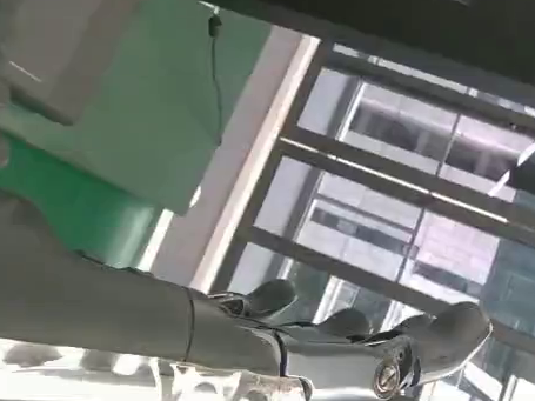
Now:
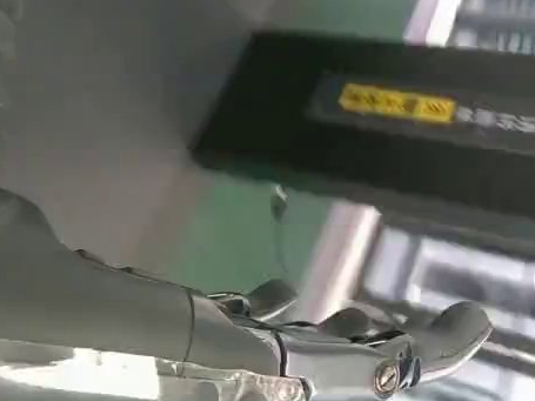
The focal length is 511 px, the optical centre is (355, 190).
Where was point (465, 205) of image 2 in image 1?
[385, 37]
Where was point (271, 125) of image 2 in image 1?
out of view
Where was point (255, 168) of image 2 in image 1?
out of view
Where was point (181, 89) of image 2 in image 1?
out of view
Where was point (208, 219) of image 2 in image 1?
[146, 32]
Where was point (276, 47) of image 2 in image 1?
out of view
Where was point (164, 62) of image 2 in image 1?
out of view
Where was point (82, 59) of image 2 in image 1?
out of view
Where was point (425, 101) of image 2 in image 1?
out of view
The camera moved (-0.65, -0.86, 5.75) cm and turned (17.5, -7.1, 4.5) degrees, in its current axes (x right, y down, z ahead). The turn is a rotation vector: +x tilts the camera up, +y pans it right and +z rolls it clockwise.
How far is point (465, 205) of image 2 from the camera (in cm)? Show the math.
Match in image 1: (385, 37)
Lens distortion: small
Without the rotation = (385, 37) rotated by (-17.5, 7.1, -4.5) degrees = (441, 192)
Shift in x = 441 − 465 = -24 px
Pixels from centre = 441 − 355 = 86 px
Depth = (focal length × move right − pixels from centre × move ahead) ÷ shift = (511 × (-0.65) − 86 × 5.75) ÷ (-24) = (-332.15 − 494.5) ÷ (-24) = -826.65 ÷ (-24) = 34.4 cm
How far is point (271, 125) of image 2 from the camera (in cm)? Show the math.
Match in image 1: out of view, so can't triangulate
Estimated depth ≈ 41.8 cm
